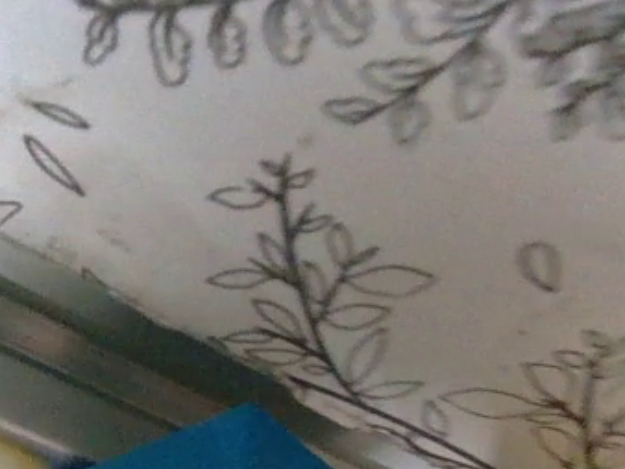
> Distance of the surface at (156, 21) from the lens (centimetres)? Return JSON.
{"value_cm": 4.2}
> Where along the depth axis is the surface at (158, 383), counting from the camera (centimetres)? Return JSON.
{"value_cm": 8.5}
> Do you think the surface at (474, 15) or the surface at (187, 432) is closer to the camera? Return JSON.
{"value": "surface at (474, 15)"}
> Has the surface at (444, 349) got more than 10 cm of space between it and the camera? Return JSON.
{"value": false}
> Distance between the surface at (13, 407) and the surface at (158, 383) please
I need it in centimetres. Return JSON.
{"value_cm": 1.7}
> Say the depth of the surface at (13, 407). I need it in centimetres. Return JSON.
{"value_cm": 7.4}
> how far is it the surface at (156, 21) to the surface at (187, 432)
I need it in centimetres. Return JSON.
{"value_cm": 4.4}
